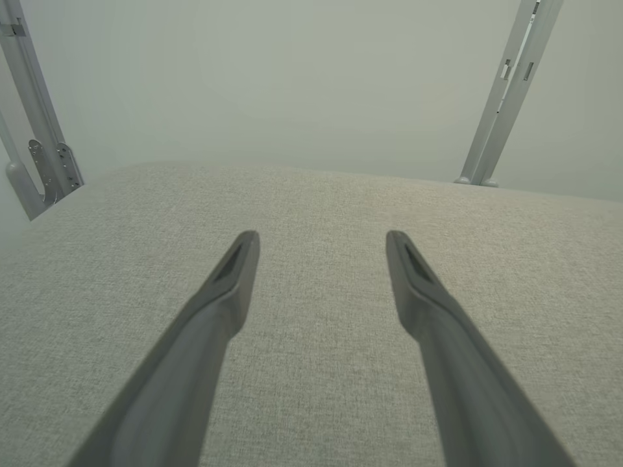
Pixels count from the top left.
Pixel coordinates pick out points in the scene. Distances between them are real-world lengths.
d(the point at (293, 93), the point at (79, 195)): 46 cm.
straight-line distance the point at (404, 101) to the point at (415, 367): 61 cm.
farther from viewpoint the point at (293, 93) vs the point at (415, 367): The point at (293, 93).
the point at (213, 97) depth estimate: 68 cm.
